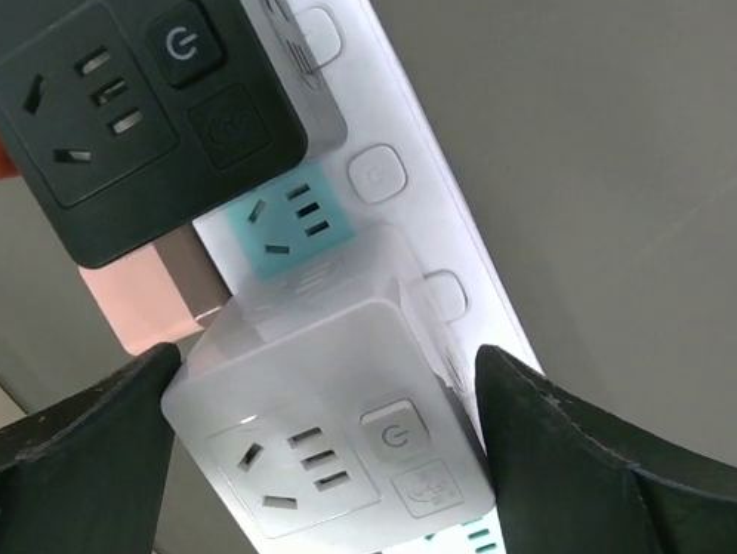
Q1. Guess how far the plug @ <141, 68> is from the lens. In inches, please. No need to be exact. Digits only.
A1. 4

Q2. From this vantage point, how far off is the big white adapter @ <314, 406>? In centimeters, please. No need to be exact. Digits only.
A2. 12

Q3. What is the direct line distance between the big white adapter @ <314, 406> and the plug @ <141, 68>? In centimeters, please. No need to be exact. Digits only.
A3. 8

